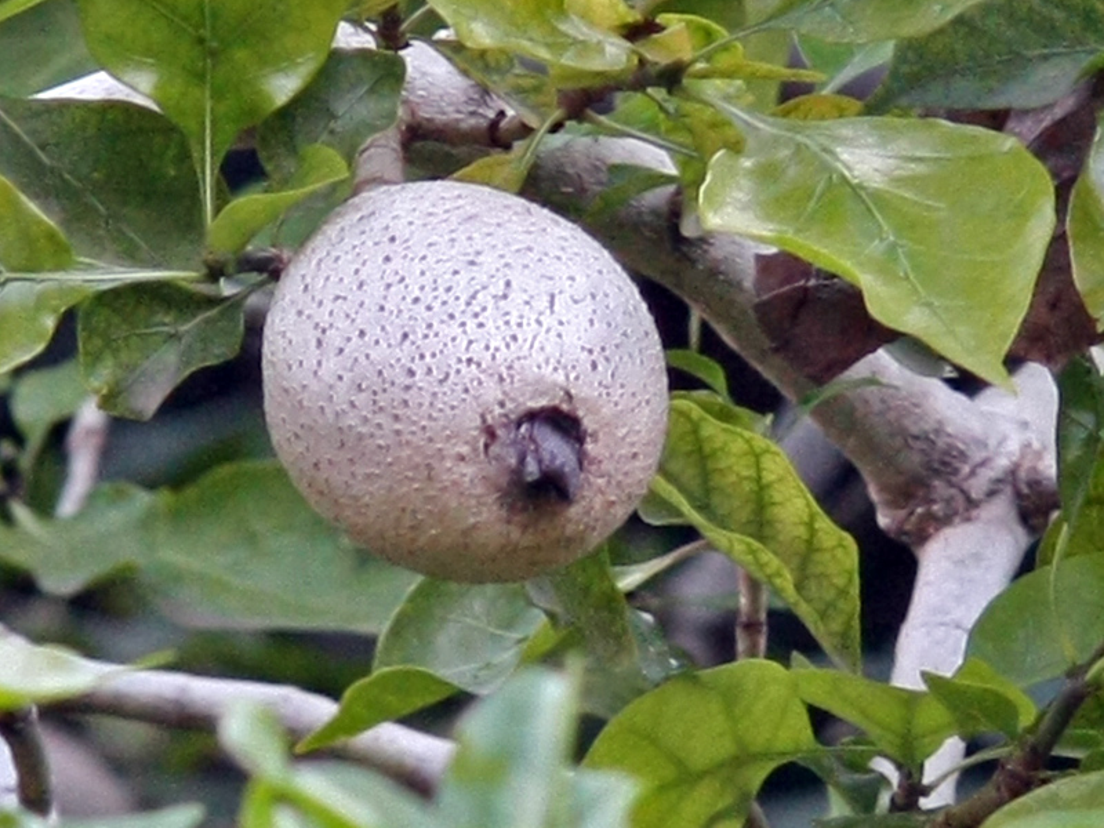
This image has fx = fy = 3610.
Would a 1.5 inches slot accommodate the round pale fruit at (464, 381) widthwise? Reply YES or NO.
NO

